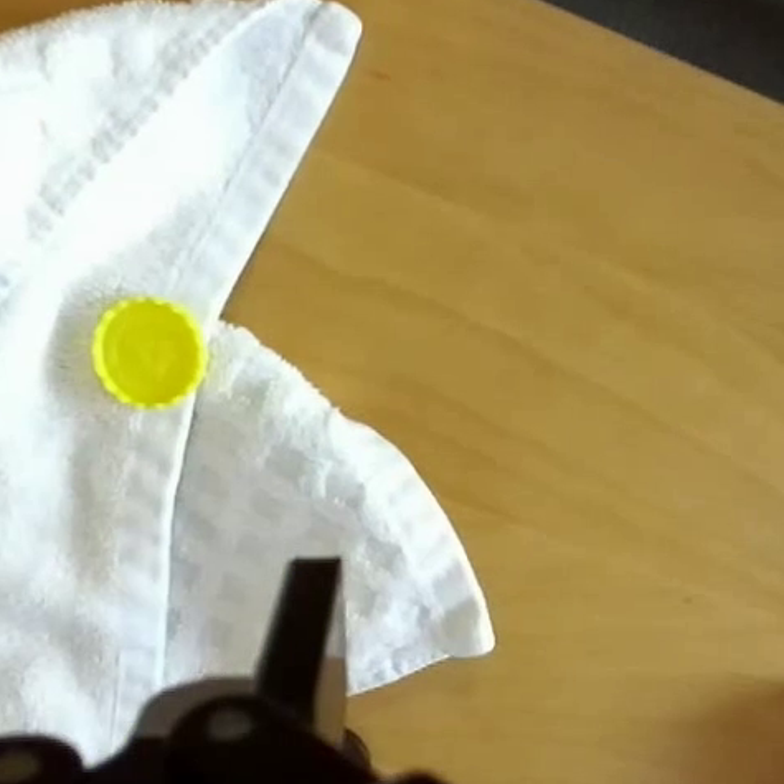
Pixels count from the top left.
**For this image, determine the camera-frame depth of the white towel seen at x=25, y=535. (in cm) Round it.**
Its depth is about 35 cm.

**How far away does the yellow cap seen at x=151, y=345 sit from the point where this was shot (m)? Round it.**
Maybe 0.33 m.

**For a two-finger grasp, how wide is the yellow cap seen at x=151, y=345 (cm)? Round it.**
3 cm, roughly.

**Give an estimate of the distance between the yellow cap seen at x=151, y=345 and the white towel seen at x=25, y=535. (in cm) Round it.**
Roughly 7 cm in a straight line.

